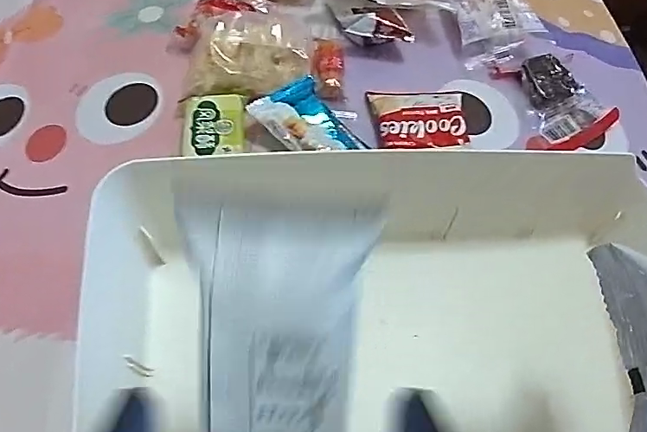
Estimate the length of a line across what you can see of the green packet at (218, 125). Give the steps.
True size ~ 4.1 cm
Edge pixels: (183, 125), (246, 125)
Size in the image = 246 - 183 = 63 px
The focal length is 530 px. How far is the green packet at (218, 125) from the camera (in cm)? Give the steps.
Distance from the camera = focal length * true size / size in the image = 530 * 4.1 / 63 = 34.5 cm
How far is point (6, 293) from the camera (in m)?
0.32
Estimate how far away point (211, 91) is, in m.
0.35
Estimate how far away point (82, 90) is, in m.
0.38
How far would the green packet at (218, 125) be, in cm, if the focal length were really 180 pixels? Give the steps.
Distance from the camera = focal length * true size / size in the image = 180 * 4.1 / 63 = 11.7 cm
